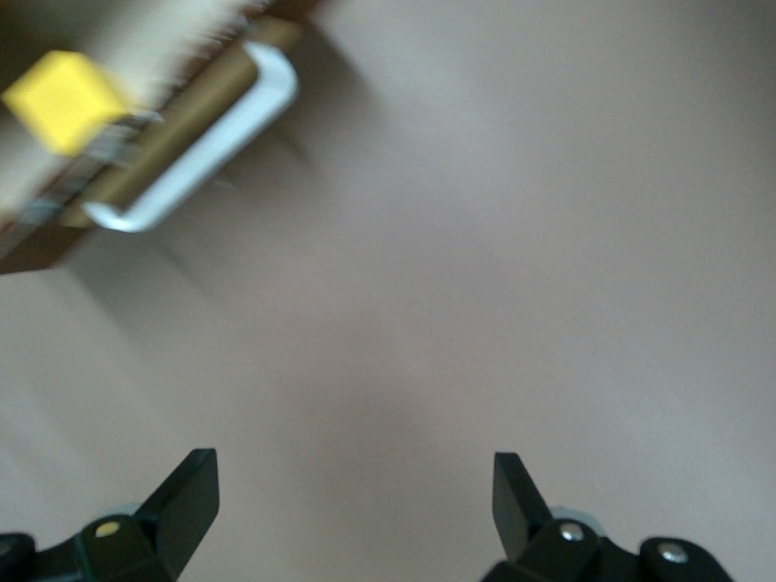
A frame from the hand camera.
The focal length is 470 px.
Query: lateral offset of the white handle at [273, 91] from the gripper fingers?
Result: Looks like 2.7 in left.
Query: Find the distance between the yellow block and the camera.
Result: Roughly 11.8 in.
Query: From the jaws, how far left or right is the yellow block?
Result: 7.8 in left, roughly.
Query: Along the tool's pointing axis, how far past the tip is the white handle?
Result: Approximately 7.1 in.
